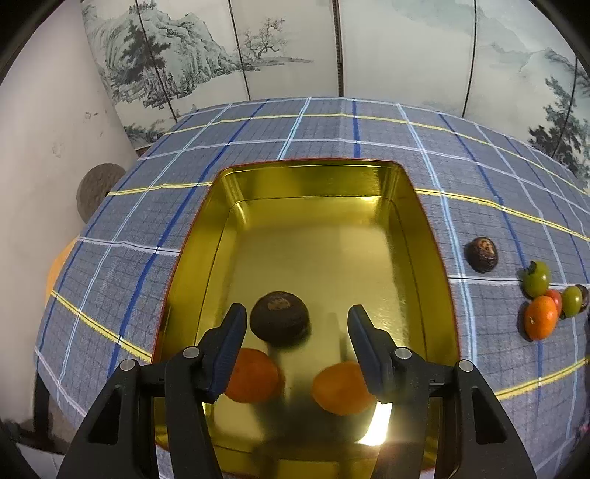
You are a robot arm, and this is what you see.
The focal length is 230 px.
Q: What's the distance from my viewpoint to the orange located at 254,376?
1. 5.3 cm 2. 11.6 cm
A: 2
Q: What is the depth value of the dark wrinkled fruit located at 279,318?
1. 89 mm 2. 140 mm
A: 2
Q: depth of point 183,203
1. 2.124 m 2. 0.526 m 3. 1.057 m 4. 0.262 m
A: 4
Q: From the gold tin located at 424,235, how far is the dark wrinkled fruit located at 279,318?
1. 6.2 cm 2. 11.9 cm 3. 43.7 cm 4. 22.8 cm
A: 2
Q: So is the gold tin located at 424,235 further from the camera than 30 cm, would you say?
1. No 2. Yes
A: 1
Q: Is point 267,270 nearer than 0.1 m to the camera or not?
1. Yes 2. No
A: 2
